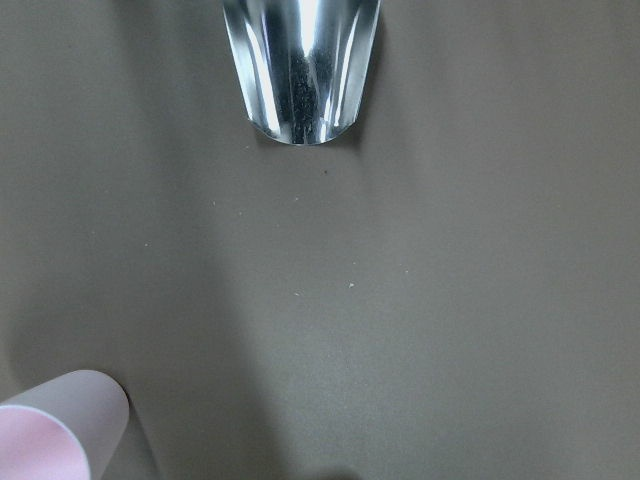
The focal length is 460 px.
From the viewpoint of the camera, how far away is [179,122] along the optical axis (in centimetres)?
31.2

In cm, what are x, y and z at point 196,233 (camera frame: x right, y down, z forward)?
(-8.6, -0.3, 31.8)

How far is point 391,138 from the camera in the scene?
31.6cm

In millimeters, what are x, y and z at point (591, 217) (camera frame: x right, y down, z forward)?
(189, -15, 323)

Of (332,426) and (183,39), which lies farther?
(332,426)

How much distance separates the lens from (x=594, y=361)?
331 millimetres

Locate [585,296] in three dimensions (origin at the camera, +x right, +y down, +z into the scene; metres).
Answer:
(0.188, 0.041, 0.328)

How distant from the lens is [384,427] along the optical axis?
33.2cm

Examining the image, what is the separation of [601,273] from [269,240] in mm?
235

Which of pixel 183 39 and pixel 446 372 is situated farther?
pixel 446 372

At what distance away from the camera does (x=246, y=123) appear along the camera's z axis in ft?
1.026

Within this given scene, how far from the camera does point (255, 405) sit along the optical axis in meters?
0.328

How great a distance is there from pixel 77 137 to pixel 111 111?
0.095 feet

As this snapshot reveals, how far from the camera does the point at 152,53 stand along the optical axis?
1.009ft

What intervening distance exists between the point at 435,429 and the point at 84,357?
0.833 feet

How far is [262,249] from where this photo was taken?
0.320 meters

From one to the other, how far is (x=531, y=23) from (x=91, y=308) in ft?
1.176

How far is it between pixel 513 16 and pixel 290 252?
0.220m

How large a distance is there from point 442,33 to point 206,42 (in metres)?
0.158

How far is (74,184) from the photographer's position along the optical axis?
0.313m
